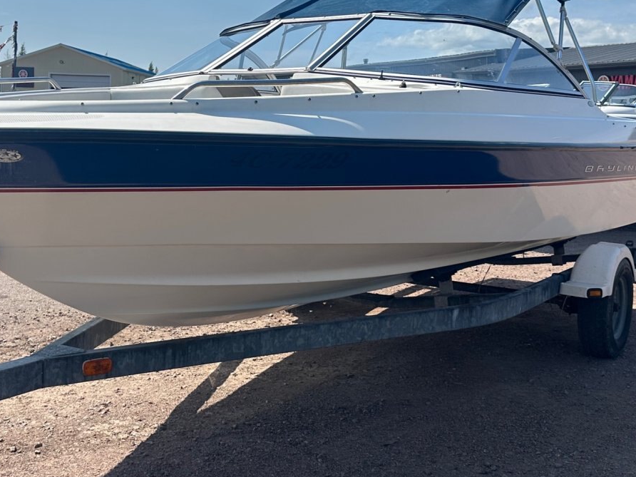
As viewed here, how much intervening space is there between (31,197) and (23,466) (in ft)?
3.81

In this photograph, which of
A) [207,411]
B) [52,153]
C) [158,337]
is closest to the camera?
[52,153]

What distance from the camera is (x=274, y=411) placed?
3.97 m

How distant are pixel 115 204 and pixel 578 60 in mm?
4113

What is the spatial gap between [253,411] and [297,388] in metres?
0.39

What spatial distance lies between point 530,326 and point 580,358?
75 cm

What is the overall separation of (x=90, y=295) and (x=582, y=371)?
287 cm

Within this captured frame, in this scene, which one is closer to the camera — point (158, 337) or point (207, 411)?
point (207, 411)

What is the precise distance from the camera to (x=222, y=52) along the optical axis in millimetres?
4557

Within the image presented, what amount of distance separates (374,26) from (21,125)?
2230 millimetres

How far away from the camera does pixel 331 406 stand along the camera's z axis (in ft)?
13.3

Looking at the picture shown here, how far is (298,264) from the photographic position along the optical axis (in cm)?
352

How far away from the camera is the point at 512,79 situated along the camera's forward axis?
4544 mm

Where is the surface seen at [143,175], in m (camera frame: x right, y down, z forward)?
(-0.66, -0.24, 2.95)

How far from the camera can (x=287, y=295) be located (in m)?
3.71

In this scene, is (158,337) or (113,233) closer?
(113,233)

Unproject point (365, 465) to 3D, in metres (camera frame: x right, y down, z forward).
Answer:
(0.20, 0.95, 3.41)

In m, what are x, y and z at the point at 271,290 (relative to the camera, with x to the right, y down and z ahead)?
(-0.21, 0.23, 3.57)

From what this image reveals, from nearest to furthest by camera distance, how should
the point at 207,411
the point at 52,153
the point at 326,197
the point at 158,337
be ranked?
the point at 52,153
the point at 326,197
the point at 207,411
the point at 158,337

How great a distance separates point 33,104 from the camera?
3070 mm

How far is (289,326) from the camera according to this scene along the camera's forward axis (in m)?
3.45

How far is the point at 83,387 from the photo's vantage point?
13.6ft

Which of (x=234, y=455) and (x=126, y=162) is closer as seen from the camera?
(x=126, y=162)
